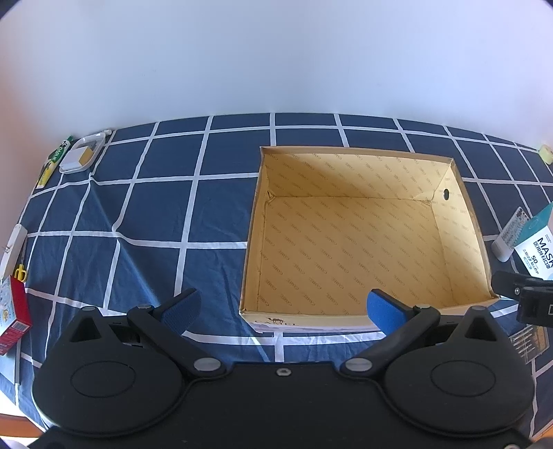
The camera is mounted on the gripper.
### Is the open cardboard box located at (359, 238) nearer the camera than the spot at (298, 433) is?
no

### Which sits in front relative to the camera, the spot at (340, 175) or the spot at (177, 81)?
the spot at (340, 175)

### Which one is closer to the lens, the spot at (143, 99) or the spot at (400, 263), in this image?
the spot at (400, 263)

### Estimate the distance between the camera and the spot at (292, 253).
approximately 39.9cm

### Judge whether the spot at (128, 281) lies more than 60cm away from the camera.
no

